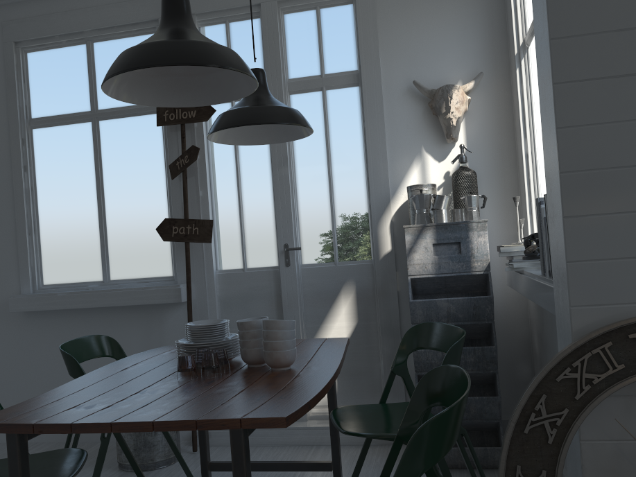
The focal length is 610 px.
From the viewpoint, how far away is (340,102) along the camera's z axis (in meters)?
4.63

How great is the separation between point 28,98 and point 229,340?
349 centimetres

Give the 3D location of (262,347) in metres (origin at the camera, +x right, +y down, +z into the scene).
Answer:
(-0.24, 0.47, 2.66)

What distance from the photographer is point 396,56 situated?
4.49 meters

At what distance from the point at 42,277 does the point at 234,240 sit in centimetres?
170

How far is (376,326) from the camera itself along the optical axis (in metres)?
4.55

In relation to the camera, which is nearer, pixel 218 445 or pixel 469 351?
pixel 469 351

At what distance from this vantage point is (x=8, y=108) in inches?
200

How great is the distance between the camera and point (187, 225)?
4585 mm

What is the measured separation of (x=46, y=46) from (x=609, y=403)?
16.1 feet

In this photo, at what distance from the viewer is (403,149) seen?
4481 millimetres

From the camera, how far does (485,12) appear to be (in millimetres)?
4375

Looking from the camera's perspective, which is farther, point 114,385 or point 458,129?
point 458,129

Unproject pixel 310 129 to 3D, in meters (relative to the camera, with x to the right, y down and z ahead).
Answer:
(-0.05, -0.67, 3.83)

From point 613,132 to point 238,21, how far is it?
3457mm

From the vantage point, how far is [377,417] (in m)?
3.01

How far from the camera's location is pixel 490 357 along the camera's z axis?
3.69 m

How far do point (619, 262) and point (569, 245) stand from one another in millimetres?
163

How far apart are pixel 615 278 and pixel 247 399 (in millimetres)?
1278

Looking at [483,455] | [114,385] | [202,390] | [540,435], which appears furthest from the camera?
[483,455]

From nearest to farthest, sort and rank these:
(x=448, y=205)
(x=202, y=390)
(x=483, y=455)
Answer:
(x=202, y=390), (x=483, y=455), (x=448, y=205)

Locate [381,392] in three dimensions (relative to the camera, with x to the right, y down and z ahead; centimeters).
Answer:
(47, 114, 455)

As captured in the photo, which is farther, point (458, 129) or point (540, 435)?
point (458, 129)
